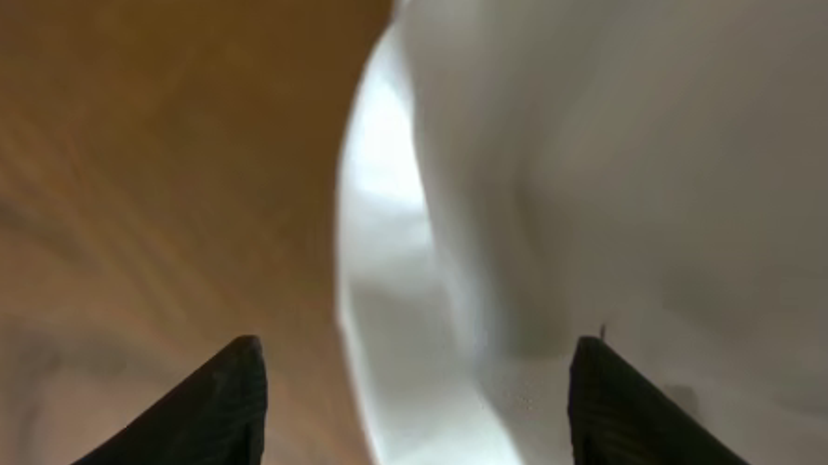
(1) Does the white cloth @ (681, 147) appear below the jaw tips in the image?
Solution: no
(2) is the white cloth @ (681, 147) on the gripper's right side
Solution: yes
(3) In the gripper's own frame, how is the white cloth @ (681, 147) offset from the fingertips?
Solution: right by 11.3 centimeters; down by 3.1 centimeters; forward by 17.0 centimeters
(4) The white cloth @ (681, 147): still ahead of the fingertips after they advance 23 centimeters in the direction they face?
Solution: no
